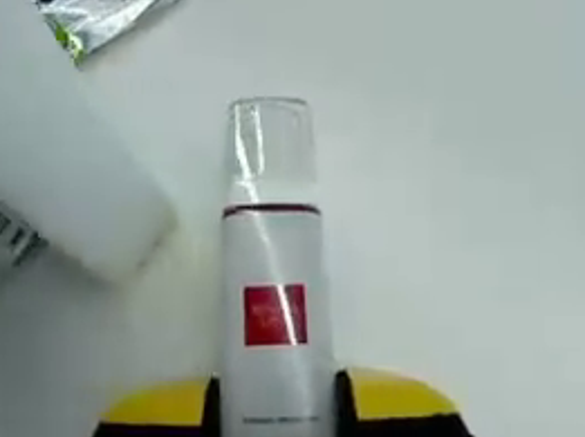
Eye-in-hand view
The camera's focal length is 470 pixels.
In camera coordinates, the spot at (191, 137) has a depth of one hundred seventy-nine millimetres.
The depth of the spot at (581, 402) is one hundred fourteen millimetres.
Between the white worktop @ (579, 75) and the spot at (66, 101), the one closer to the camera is the spot at (66, 101).
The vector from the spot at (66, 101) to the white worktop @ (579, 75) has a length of one hundred eighty-six millimetres.
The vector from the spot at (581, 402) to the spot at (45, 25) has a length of one hundred seventy-four millimetres.
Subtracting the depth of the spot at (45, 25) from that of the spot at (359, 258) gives fifty-eight millimetres.
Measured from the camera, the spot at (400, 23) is one hundred eighty-eight millimetres away.
